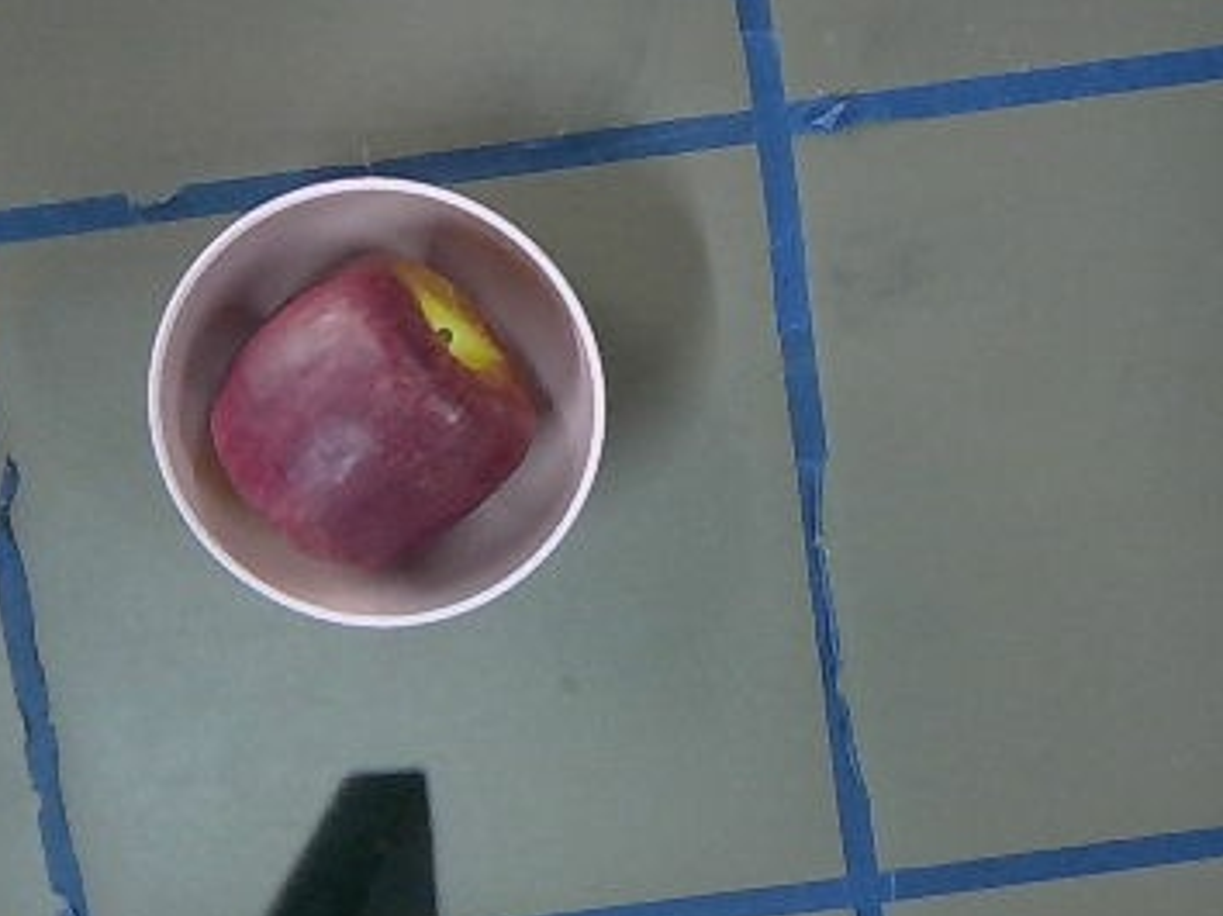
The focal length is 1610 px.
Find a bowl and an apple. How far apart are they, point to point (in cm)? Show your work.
Bowl: at (295, 236), depth ≈ 44.0 cm
Apple: at (374, 409), depth ≈ 41.0 cm
Gap across the image ≈ 5.3 cm
Depth gap = 44.0 − 41.0 = 3.0 cm
Distance = √(gap across the image² + depth gap²) = √(5.3² + 3.0²) = 6.1 cm
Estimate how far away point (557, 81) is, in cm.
46.7
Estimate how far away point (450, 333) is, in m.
0.42
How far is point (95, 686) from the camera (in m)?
0.49
